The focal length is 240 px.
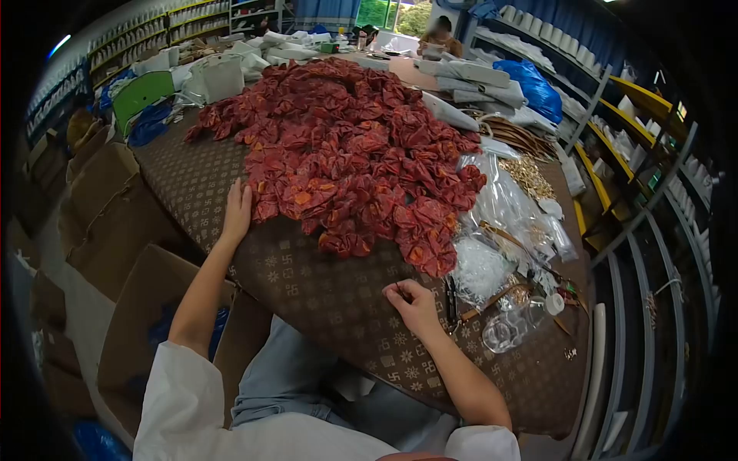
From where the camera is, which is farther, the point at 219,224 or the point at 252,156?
the point at 252,156

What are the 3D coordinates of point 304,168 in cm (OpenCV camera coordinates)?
(-14.4, -14.3, 51.0)

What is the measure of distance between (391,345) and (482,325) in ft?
0.64

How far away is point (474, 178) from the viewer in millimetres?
585

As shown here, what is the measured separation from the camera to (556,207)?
682mm

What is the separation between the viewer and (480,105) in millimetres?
1104

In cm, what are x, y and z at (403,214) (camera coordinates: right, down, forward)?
(6.8, -3.2, 44.8)

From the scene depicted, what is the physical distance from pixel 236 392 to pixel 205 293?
301 millimetres

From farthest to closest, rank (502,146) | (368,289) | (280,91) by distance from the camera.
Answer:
1. (502,146)
2. (280,91)
3. (368,289)

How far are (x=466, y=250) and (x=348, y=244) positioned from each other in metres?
0.25

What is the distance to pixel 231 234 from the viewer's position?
0.38 m

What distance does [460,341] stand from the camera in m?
0.39

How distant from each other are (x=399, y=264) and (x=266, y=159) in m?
0.38

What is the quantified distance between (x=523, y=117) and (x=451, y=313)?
1.19m

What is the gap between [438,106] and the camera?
76.5cm

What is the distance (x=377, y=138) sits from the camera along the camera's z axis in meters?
0.52

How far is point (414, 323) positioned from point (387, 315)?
68 mm

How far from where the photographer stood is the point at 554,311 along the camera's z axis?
9.80 inches

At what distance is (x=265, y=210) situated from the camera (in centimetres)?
46.5

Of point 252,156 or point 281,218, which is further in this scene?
point 252,156

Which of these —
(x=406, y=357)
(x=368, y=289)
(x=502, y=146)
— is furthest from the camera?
(x=502, y=146)

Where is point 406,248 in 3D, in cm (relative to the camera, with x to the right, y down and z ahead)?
(7.6, 3.3, 46.3)

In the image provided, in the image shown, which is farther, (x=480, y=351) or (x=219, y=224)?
(x=219, y=224)
